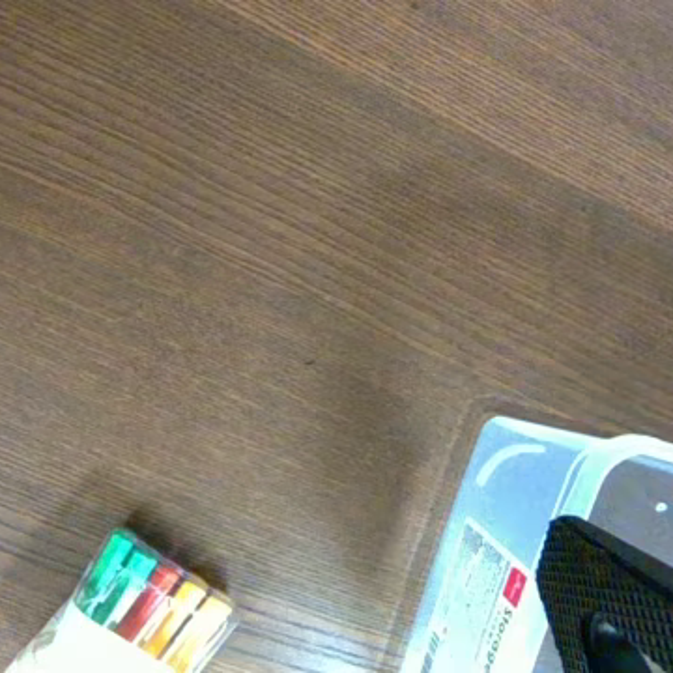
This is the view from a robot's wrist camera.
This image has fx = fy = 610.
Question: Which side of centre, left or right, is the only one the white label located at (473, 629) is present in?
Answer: right

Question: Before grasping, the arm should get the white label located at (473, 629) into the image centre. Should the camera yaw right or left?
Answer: right

